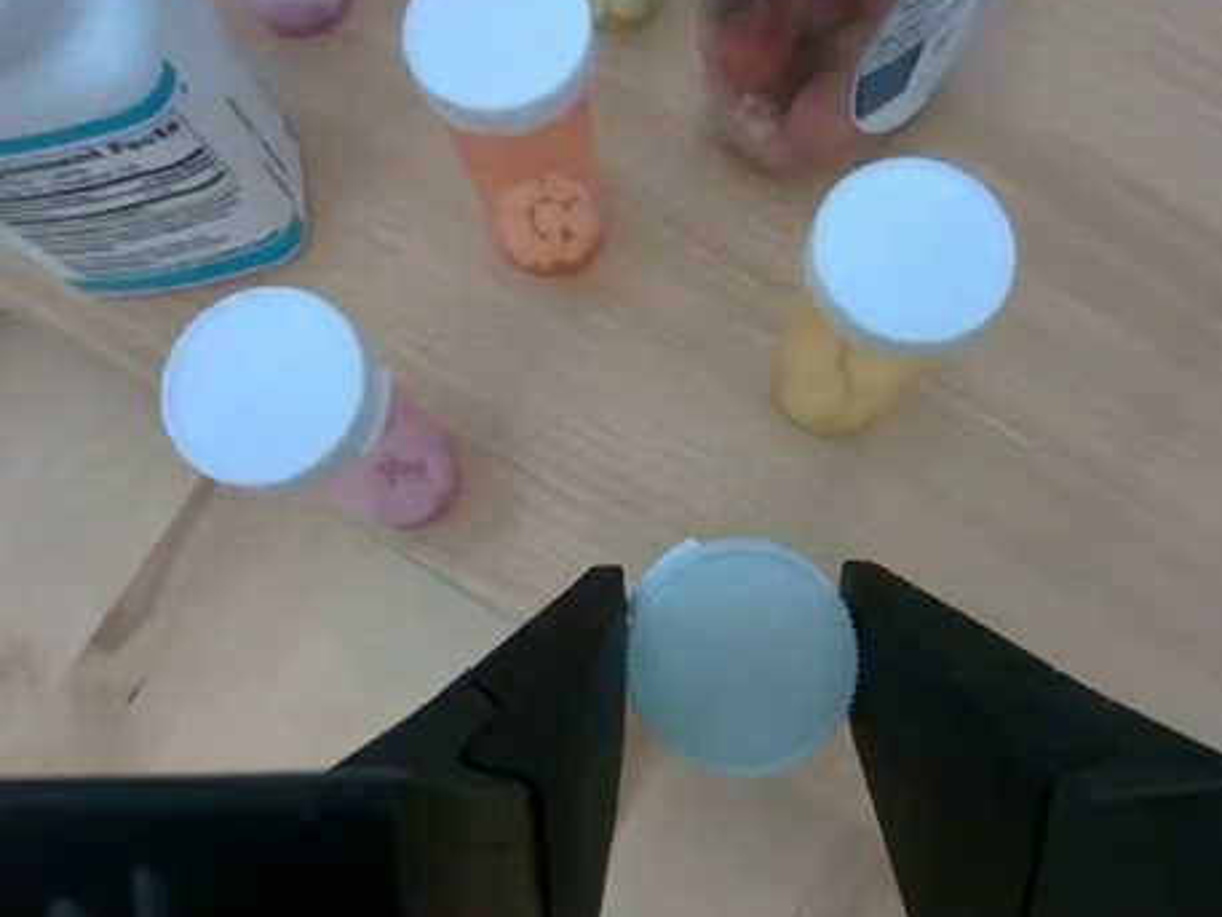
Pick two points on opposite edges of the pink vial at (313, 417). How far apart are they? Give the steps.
True size ≈ 2.2 cm
Opposite edges: (295, 487), (341, 313)
Size in pixels = √((341 - 295)² + (487 - 313)²) = 180 px
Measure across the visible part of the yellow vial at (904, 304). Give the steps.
True size ≈ 2.3 cm
Opposite edges: (806, 280), (985, 324)
Size in pixels = √((985 - 806)² + (324 - 280)²) = 184 px
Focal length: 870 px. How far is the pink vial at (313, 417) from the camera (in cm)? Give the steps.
Distance from the camera = focal length · true size / size in pixels = 870 · 2.2 / 180 = 10.6 cm
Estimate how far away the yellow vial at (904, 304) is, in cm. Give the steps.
Distance from the camera = focal length · true size / size in pixels = 870 · 2.3 / 184 = 10.9 cm
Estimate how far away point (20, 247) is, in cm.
15.3
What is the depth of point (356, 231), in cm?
17.8
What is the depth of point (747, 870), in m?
0.193
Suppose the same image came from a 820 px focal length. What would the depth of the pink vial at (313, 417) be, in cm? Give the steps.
Distance from the camera = focal length · true size / size in pixels = 820 · 2.2 / 180 = 10.0 cm
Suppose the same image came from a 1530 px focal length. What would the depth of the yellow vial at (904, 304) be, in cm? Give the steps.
Distance from the camera = focal length · true size / size in pixels = 1530 · 2.3 / 184 = 19.1 cm
